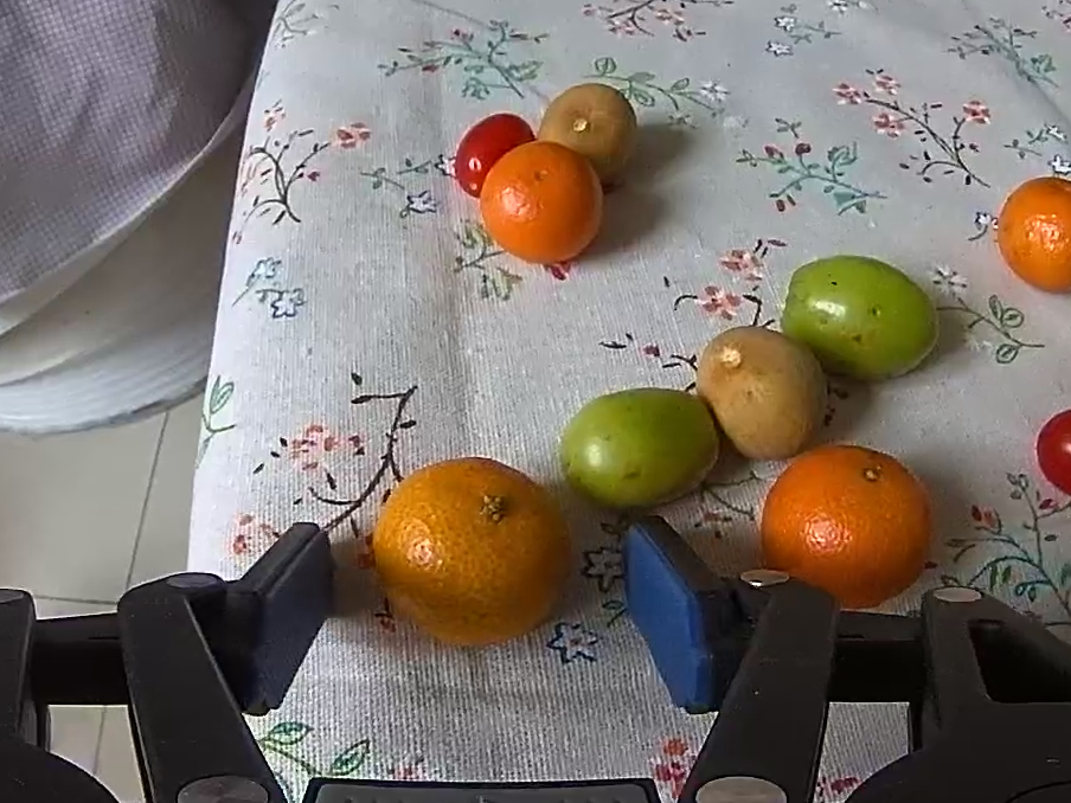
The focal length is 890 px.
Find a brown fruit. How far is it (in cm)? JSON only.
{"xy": [590, 116], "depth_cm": 22.5}
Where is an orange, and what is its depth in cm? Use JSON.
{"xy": [847, 516], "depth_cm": 14.5}
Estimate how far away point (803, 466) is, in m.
0.156
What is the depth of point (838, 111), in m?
0.261
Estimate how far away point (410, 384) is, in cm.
19.4
